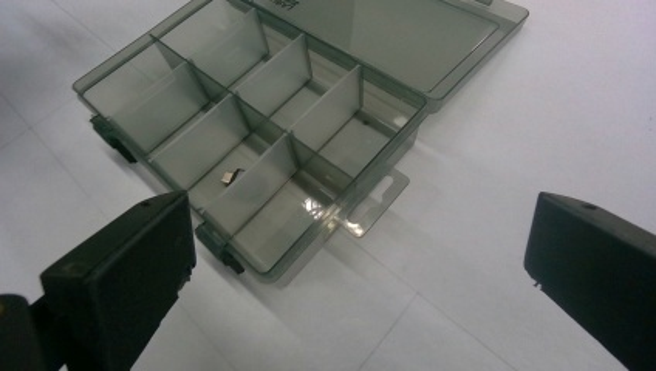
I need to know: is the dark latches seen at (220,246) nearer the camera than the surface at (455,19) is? Yes
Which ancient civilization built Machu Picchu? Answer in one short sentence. Machu Picchu was built by the Inca in the 15th century.
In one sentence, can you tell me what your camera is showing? A translucent grey plastic organizer with divided compartments sits on a white surface, with a small object inside it and two black gripper fingers in the foreground.
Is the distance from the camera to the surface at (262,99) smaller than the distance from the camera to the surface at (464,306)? No
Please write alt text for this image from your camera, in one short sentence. Black gripper fingers in front of a see-through compartment box on a white surface.
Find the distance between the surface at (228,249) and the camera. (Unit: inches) 6.6
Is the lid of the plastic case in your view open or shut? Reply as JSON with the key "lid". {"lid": "open"}
